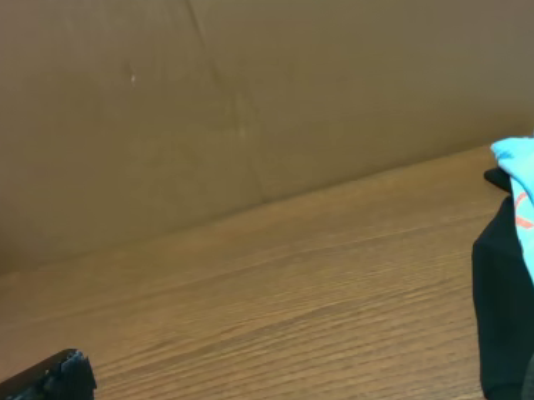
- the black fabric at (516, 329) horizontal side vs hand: right
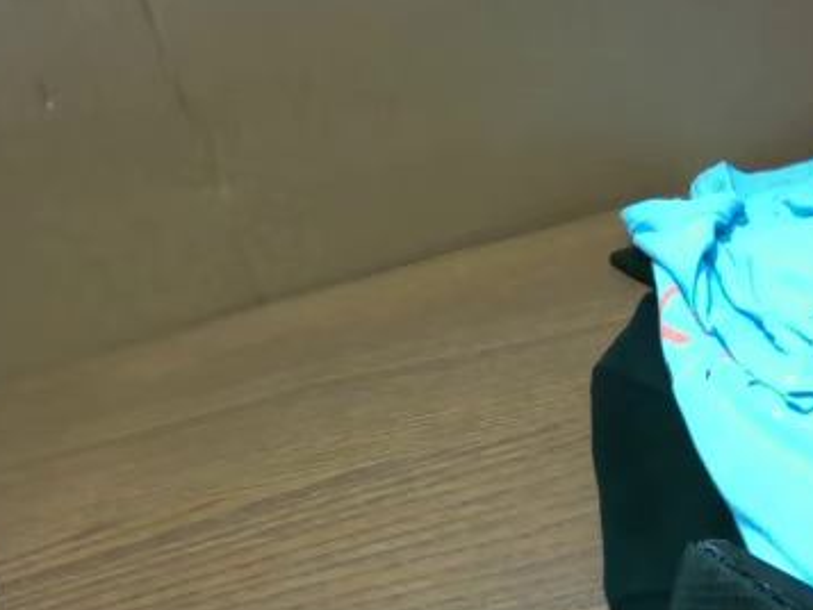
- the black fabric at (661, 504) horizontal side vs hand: right
